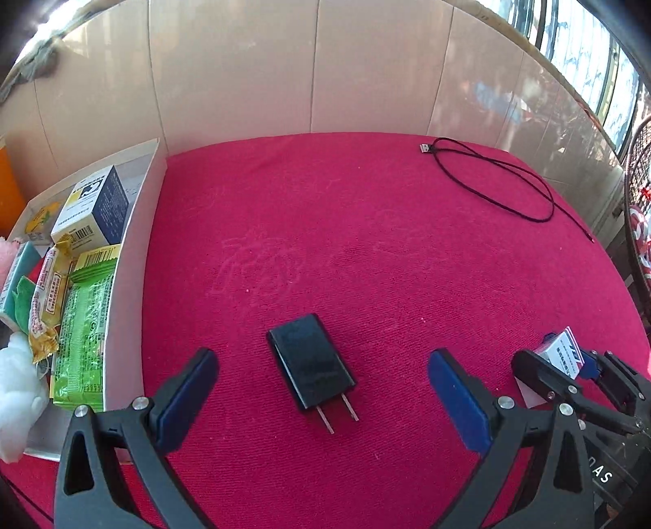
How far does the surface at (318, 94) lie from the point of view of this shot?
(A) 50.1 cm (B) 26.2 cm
(B) 26.2 cm
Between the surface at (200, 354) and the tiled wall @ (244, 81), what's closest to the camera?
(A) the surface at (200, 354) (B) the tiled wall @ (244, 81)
(A) the surface at (200, 354)
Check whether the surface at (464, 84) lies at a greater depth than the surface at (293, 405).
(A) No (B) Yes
(B) Yes
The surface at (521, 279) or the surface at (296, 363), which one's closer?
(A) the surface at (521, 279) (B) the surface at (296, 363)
(B) the surface at (296, 363)
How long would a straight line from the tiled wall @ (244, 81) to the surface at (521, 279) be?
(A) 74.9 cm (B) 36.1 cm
(B) 36.1 cm
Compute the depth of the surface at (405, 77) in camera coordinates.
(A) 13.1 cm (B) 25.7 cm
(B) 25.7 cm
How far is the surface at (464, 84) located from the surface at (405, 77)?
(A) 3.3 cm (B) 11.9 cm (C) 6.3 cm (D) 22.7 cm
(B) 11.9 cm
